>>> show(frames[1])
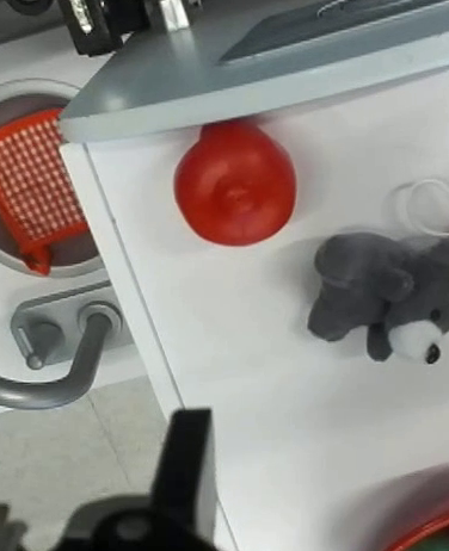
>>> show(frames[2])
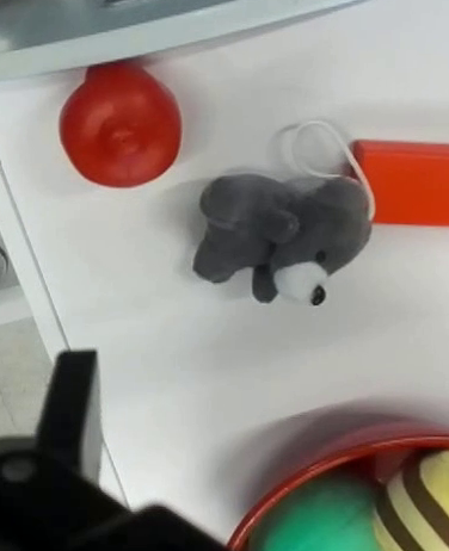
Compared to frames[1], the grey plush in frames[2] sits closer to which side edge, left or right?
left
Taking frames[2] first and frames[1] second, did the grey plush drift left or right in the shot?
right
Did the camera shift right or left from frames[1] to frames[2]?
right
